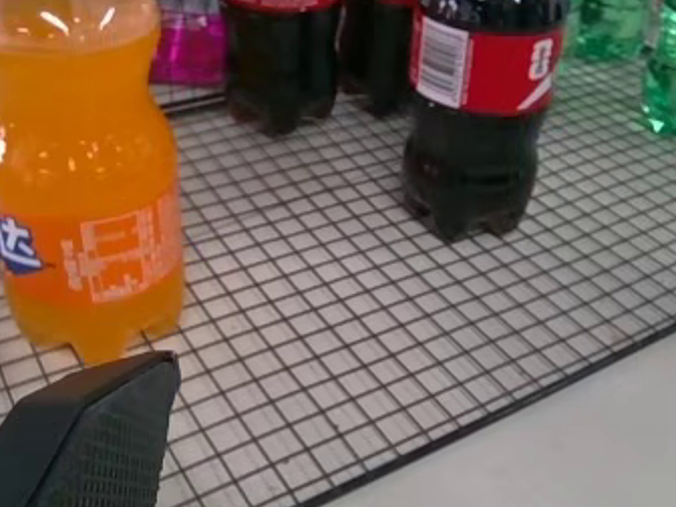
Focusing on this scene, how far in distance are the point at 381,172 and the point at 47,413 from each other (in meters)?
0.326

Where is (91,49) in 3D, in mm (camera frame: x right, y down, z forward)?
(-67, -55, 219)

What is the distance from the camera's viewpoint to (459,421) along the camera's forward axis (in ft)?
0.857

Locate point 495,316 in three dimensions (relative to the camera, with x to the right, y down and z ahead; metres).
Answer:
(0.062, 0.025, 0.308)

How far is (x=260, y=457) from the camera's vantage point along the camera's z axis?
0.801 ft

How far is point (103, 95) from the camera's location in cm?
22.7

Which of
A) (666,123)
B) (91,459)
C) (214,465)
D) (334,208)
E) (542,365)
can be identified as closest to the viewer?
(91,459)

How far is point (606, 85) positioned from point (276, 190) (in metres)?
0.243

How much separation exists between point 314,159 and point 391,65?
0.068m

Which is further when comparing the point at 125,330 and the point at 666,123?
the point at 666,123

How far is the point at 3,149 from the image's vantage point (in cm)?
23.3

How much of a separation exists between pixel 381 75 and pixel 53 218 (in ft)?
0.755

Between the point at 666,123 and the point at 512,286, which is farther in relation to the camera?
the point at 666,123

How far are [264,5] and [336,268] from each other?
0.131 meters

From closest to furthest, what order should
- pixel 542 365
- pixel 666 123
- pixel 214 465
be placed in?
1. pixel 214 465
2. pixel 542 365
3. pixel 666 123

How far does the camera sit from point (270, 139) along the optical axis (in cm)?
41.4

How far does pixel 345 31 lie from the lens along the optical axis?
0.424m

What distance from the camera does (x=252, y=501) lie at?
23.0 centimetres

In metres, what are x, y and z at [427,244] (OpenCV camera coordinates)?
(0.039, -0.003, 0.346)

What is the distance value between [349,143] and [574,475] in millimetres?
225

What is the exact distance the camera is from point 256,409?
26.0 cm

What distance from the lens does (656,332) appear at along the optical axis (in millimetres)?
300

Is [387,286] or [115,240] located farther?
[387,286]
